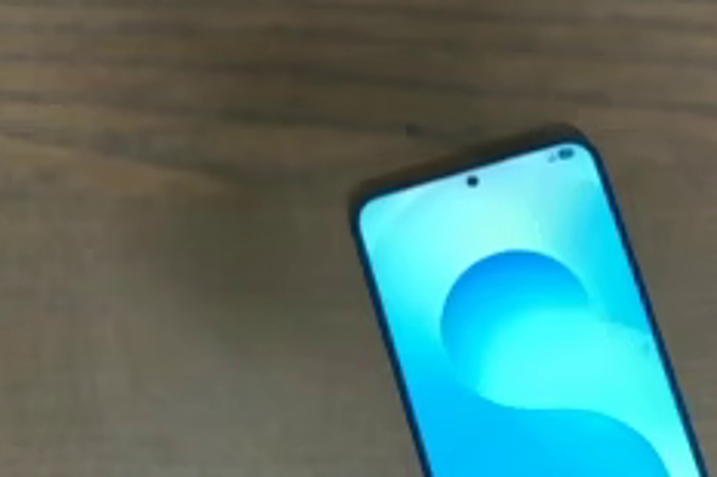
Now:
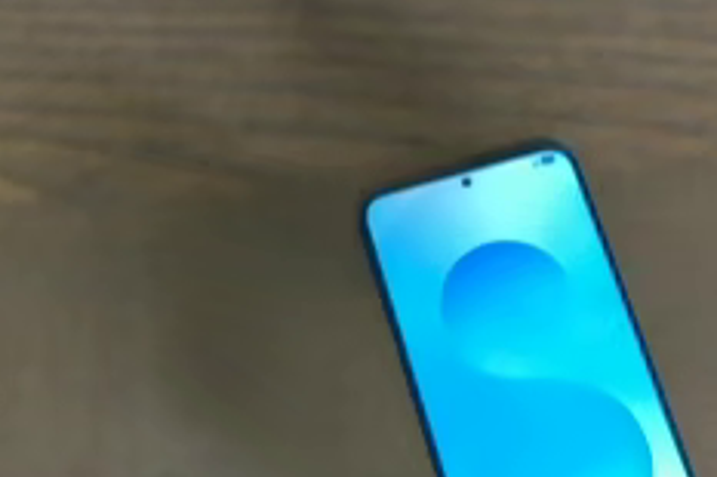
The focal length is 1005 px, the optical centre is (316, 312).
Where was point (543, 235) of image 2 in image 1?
[558, 243]
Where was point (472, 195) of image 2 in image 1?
[479, 196]
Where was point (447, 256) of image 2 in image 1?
[451, 268]
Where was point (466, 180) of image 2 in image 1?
[472, 178]
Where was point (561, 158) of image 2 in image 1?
[581, 152]
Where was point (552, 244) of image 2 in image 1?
[569, 254]
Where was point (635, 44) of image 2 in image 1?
[670, 10]
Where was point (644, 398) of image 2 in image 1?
[669, 431]
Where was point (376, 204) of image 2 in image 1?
[370, 207]
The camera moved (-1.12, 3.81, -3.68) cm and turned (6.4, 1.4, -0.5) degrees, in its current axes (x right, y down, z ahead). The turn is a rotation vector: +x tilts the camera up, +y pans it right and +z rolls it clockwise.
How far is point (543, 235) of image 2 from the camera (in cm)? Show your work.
Same point in image 1: (558, 243)
Lens distortion: small
Without the rotation = (558, 243) rotated by (-6.4, -1.4, 0.5) degrees = (532, 357)
Shift in y = 357 - 235 = 122 px
Pixels from centre = 357 - 312 = 45 px
Depth = (focal length × move down - pixels from centre × move ahead) / shift = (1005 × 3.81 - 45 × (-3.68)) / 122 = (3829.05 - (-165.6)) / 122 = 3994.65 / 122 = 32.7 cm
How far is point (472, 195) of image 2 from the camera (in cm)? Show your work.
Same point in image 1: (479, 196)
Lens distortion: small
Without the rotation = (479, 196) rotated by (-6.4, -1.4, 0.5) degrees = (453, 310)
Shift in y = 310 - 195 = 115 px
Pixels from centre = 310 - 312 = -2 px
Depth = (focal length × move down - pixels from centre × move ahead) / shift = (1005 × 3.81 - (-2) × (-3.68)) / 115 = (3829.05 - 7.36) / 115 = 3821.69 / 115 = 33.2 cm
